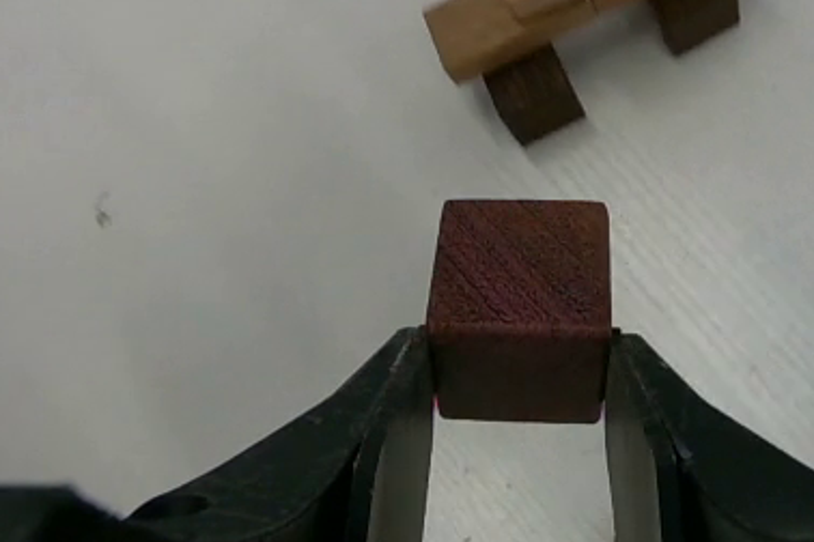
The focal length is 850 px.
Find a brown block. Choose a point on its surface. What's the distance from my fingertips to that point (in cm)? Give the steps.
Where the fingertips would meet: at (518, 350), depth ≈ 14.9 cm
Brown block: at (517, 321), depth ≈ 13.3 cm
Forward = object depth − fingertip depth = 13.3 − 14.9 = -1.6 cm
Right of the fingertips ≈ 0.0 cm
Down from the fingertips ≈ -0.7 cm
Distance = √(forward² + right² + down²) = √((-1.6)² + 0.0² + (-0.7)²) = 1.7 cm
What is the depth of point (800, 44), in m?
0.330
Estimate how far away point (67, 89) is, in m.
0.432
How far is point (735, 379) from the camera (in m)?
0.301
